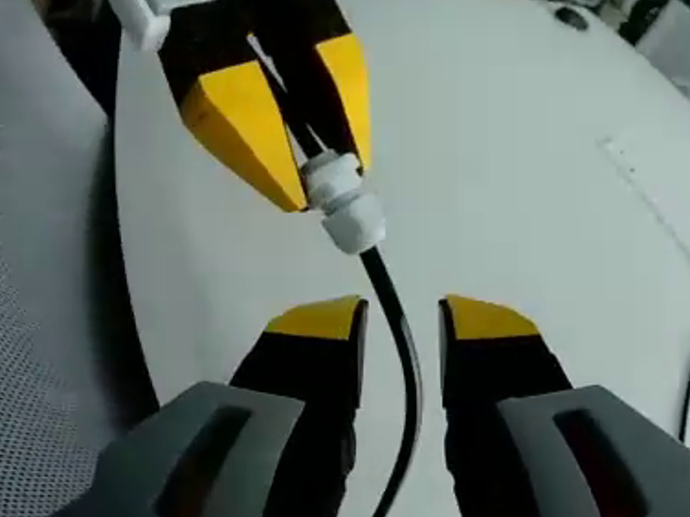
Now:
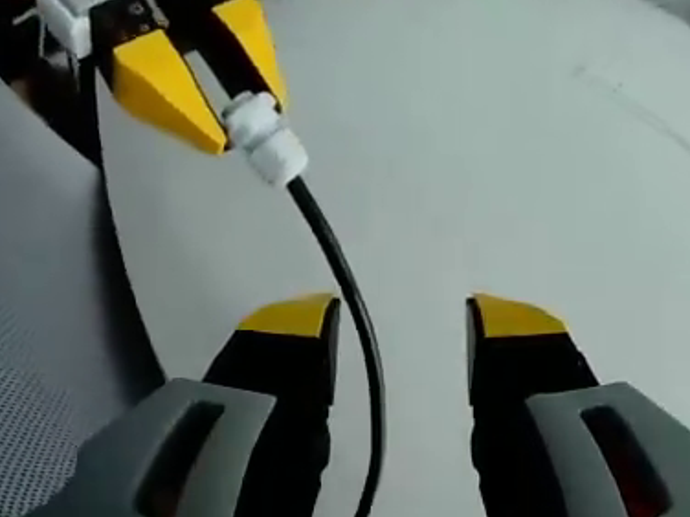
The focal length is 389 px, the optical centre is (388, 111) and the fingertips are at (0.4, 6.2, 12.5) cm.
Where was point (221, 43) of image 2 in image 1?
[317, 88]
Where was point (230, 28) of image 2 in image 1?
[331, 73]
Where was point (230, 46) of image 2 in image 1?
[327, 94]
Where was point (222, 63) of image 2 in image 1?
[313, 111]
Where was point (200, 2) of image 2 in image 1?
[301, 29]
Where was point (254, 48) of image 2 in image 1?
[350, 100]
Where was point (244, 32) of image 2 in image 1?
[344, 79]
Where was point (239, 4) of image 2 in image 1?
[344, 45]
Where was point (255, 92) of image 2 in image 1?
[342, 152]
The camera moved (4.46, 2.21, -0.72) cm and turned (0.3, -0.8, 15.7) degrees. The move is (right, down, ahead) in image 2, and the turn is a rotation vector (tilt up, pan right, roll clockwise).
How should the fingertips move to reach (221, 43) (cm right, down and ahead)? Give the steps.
Same point in image 1: (317, 88)
Lens distortion: too large to triangulate
Estimated depth ≈ 13.5 cm
Right of the camera ≈ -6.3 cm
Down from the camera ≈ -2.6 cm
Offset = (right, down, depth) − fingertips = (-6.3, -2.6, 13.5) − (0.4, 6.2, 12.5) = (-6.7, -8.8, 1.0) cm
Between the fingers? no
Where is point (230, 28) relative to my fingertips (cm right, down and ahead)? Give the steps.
Same point in image 1: (331, 73)
Lens distortion: too large to triangulate
Estimated depth ≈ 13.2 cm
Right of the camera ≈ -5.8 cm
Down from the camera ≈ -3.1 cm
Offset = (right, down, depth) − fingertips = (-5.8, -3.1, 13.2) − (0.4, 6.2, 12.5) = (-6.2, -9.3, 0.7) cm
Between the fingers? no
